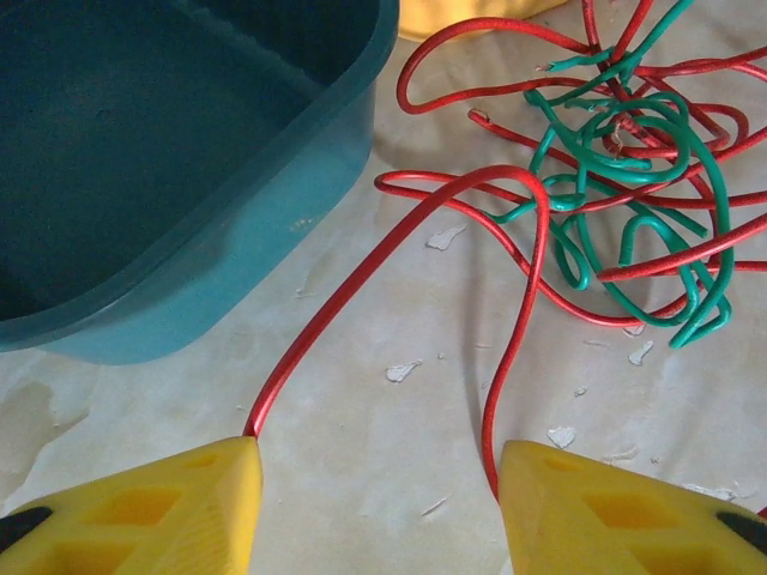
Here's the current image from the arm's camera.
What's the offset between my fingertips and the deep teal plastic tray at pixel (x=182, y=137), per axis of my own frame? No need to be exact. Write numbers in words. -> left eight centimetres; up four centimetres; forward thirteen centimetres
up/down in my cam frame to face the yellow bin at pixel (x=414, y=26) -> up
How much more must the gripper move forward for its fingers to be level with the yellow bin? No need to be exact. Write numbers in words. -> sixteen centimetres
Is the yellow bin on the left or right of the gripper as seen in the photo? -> right
